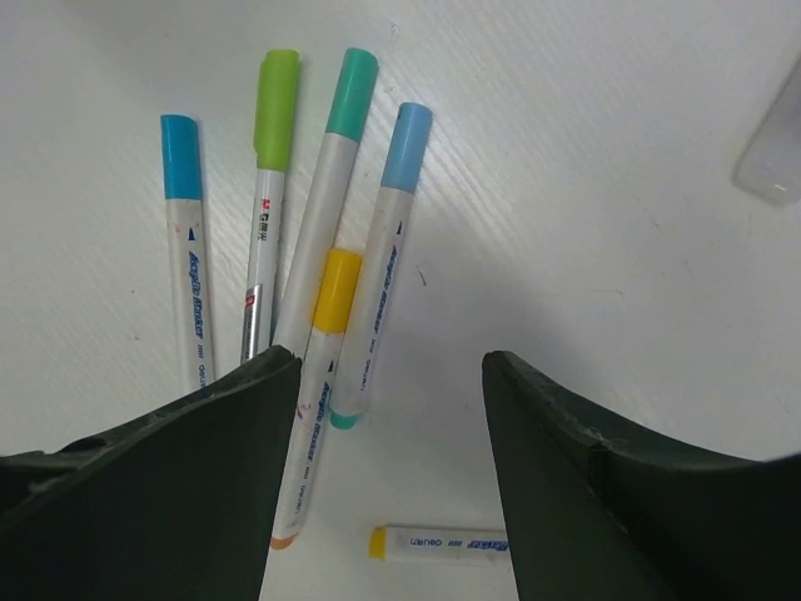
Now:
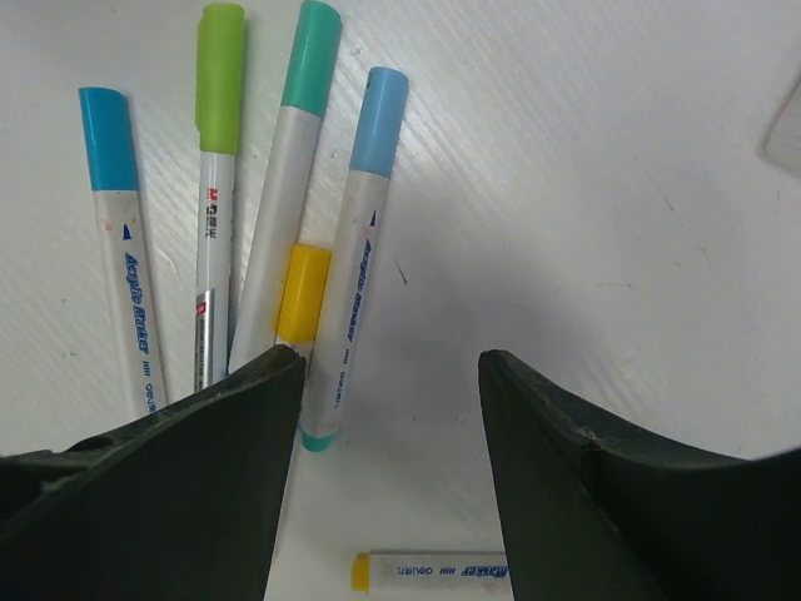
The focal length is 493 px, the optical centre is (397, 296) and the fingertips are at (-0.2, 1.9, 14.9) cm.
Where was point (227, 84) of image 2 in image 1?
[281, 114]
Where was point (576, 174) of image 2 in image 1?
[573, 195]
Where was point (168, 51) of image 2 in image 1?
[233, 86]
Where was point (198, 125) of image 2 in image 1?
[255, 147]
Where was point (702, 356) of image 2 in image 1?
[685, 357]
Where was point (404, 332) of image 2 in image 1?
[423, 327]
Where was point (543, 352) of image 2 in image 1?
[544, 349]
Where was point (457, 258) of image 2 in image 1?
[470, 264]
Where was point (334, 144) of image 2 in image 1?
[368, 166]
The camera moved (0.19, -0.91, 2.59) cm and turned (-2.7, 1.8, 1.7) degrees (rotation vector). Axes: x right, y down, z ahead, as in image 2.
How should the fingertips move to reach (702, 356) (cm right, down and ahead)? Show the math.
Match in image 1: (685, 357)
Lens distortion: small
Without the rotation = (685, 357) rotated by (2.7, -1.8, -1.7) degrees = (665, 325)
Parallax in x = 665 - 702 = -37 px
Pixels from centre = 665 - 397 = 268 px
Depth = (focal length × move right - pixels from centre × move ahead) / parallax = (493 × 0.19 - 268 × 2.59) / (-37) = (93.67 - 694.12) / (-37) = -600.45 / (-37) = 16.2 cm
Right of the camera ≈ 10.2 cm
Down from the camera ≈ 2.0 cm
Offset = (right, down, depth) - fingertips = (10.2, 2.0, 16.2) - (-0.2, 1.9, 14.9) = (10.4, 0.1, 1.3) cm
Would closing now pinch that exact spot? no
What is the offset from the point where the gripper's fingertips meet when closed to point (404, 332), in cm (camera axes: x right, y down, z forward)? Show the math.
Match in image 1: (423, 327)
Lens distortion: small
Without the rotation = (423, 327) rotated by (2.7, -1.8, -1.7) degrees = (408, 303)
Parallax in y = 303 - 332 = -29 px
Pixels from centre = 303 - 296 = 7 px
Depth = (focal length × move down - pixels from centre × move ahead) / parallax = (493 × (-0.91) - 7 × 2.59) / (-29) = (-448.63 - 18.13) / (-29) = -466.76 / (-29) = 16.1 cm
Right of the camera = (x - centre x) × depth / focal length = (404 - 397) × 16.1 / 493 = 0.2 cm
Down from the camera = (y - centre y) × depth / focal length = (332 - 296) × 16.1 / 493 = 1.2 cm
Offset = (right, down, depth) - fingertips = (0.2, 1.2, 16.1) - (-0.2, 1.9, 14.9) = (0.4, -0.7, 1.2) cm
Would closing now pinch that exact spot? maybe
